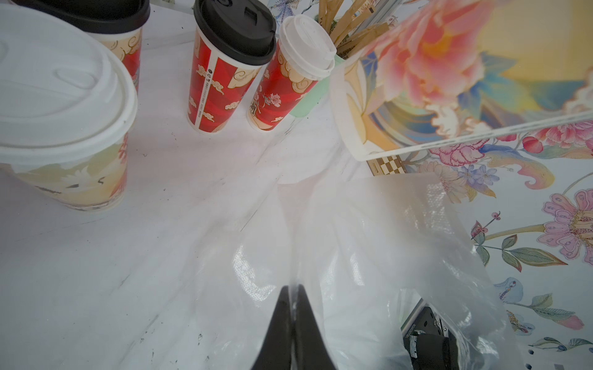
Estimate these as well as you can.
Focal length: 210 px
The depth of the point at (91, 60) is 0.121 metres.
Straight-line distance, the point at (91, 60) to the point at (220, 306): 0.265 metres.
From the viewpoint of this photo, the point at (61, 18) is 0.134 metres away.
Measured from the camera, the farther of the point at (214, 71) and the point at (472, 163) is the point at (472, 163).
A string stretched from the point at (198, 221) to the point at (472, 163) would measure 0.672 metres.
Out of the point at (198, 221) and the point at (67, 195), the one further from the camera is the point at (198, 221).
The point at (61, 18) and the point at (67, 195) sit about 0.119 metres from each other.
The z-distance from the camera to the point at (220, 306) is 0.268 metres.
